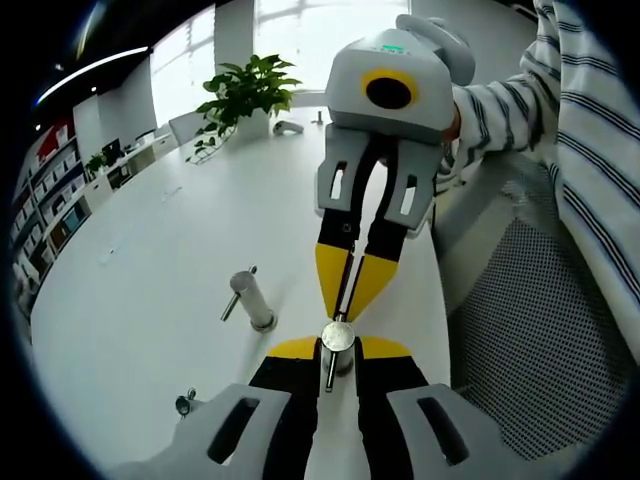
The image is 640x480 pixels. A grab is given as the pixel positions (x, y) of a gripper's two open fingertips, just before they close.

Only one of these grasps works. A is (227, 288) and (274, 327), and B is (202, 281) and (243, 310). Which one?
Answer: A

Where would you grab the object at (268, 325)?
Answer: [[225, 303], [282, 297]]

